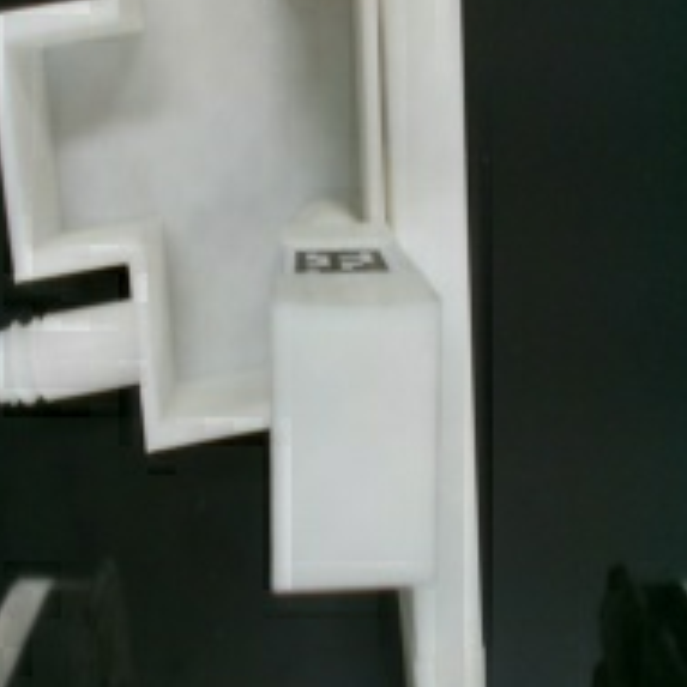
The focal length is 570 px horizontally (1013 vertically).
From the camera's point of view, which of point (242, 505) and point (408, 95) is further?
point (242, 505)

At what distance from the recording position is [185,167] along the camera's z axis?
17.9 centimetres

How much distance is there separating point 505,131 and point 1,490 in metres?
0.180

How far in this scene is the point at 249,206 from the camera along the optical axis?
0.597 ft

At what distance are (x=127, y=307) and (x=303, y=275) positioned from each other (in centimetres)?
7.6

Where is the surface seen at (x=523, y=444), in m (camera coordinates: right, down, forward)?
(0.063, 0.020, 0.202)

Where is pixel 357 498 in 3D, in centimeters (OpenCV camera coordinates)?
(0.3, 1.6, 10.4)

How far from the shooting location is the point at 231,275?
0.604 ft

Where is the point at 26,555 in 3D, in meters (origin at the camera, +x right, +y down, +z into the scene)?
(-0.108, 0.041, 0.193)

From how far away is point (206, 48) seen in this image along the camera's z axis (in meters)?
0.174

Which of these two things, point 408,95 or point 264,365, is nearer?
point 408,95

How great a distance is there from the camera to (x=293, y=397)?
0.100 m

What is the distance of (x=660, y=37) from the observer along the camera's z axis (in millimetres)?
187

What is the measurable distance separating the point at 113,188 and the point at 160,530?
6.7cm

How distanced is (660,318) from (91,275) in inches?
7.52

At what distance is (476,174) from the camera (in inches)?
7.38

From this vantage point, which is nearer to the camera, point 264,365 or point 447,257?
point 447,257

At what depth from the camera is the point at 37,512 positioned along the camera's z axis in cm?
19.1

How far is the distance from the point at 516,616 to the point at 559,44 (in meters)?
0.113

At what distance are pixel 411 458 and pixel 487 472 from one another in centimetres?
10.7

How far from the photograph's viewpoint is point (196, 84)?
175mm
